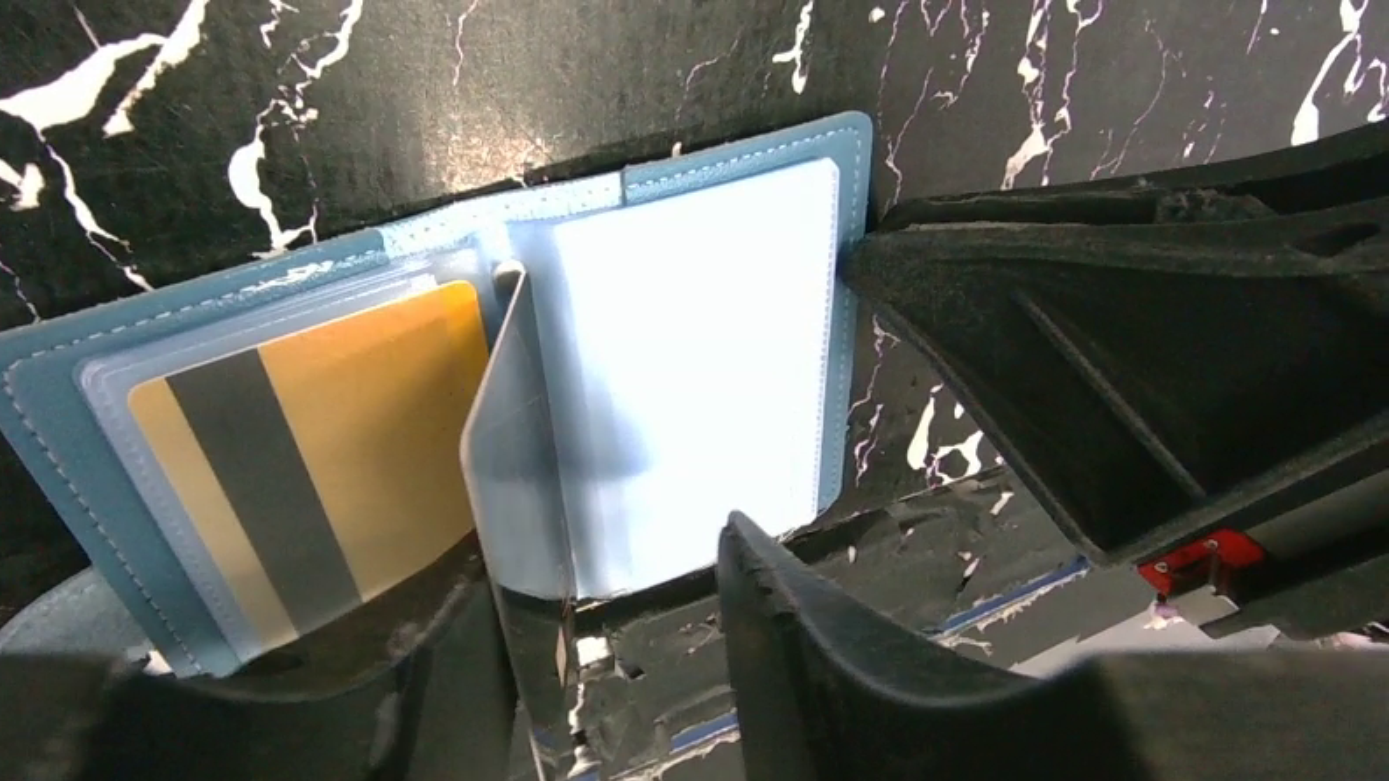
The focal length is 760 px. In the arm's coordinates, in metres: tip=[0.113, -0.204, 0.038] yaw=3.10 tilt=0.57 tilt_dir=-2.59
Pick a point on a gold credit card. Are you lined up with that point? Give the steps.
Gold credit card: pixel (303, 429)
Going straight down, the gripper lands at: (579, 468)
Error right in the picture ≈ -0.051 m
Error up in the picture ≈ 0.024 m
Picture right, in the arm's axes = (cos(yaw), sin(yaw)) = (cos(3.10), sin(3.10)) = (-0.999, 0.042)
Picture up, in the arm's axes = (-sin(yaw), cos(yaw)) = (-0.042, -0.999)
Move = error right × picture right + error up × picture up = -0.051 × (-0.999, 0.042) + 0.024 × (-0.042, -0.999) = (0.050, -0.026) m
New position = tip + move = (0.113, -0.204) + (0.050, -0.026) = (0.163, -0.230) m
Length of the move = √(0.050² + (-0.026)²) = 0.056 m
Lined up (within 0.02 m)? 0.056 ≥ 0.02, so no
